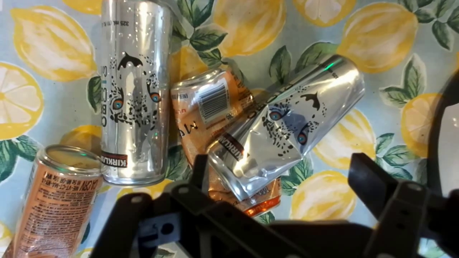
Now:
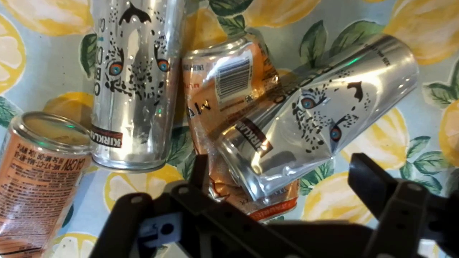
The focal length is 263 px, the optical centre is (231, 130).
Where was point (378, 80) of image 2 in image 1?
[330, 91]
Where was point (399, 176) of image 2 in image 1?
hidden
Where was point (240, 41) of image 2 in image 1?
[215, 71]
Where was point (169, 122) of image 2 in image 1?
[165, 142]
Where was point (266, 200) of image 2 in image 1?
[252, 200]
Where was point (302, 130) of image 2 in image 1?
[273, 138]
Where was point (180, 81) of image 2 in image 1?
[171, 108]
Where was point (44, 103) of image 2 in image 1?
[60, 137]
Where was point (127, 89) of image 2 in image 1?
[128, 119]
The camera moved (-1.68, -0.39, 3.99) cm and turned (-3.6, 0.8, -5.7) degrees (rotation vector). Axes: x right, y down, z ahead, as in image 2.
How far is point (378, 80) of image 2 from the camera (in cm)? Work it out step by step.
Match in image 1: (330, 91)
Lens distortion: small
Corrected for the turn = (330, 91) rotated by (3.6, -0.8, 5.7) degrees = (331, 84)
Parallax in x = 331 - 378 = -47 px
Pixels from centre = 331 - 231 = 100 px
Depth = (focal length * move right - pixels from centre * move ahead) / parallax = (263 * (-1.68) - 100 * 3.99) / (-47) = (-441.84 - 399) / (-47) = -840.84 / (-47) = 17.9 cm
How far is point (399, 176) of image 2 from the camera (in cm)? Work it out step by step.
Match in image 1: hidden, so can't triangulate
Depth by eye ~ 26.3 cm
